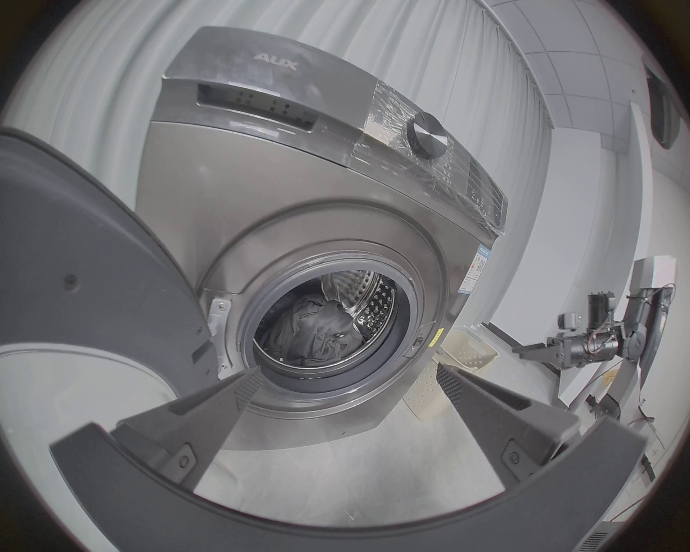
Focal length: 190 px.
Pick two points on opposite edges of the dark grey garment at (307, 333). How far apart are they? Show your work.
Physical size ~ 17.6 cm
Edges: (288, 309), (332, 362)
Size in pixels = sqrt((332 - 288)**2 + (362 - 309)**2) = 69 px
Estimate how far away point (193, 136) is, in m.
0.12
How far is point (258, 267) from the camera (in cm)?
20.4
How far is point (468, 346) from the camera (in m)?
0.84
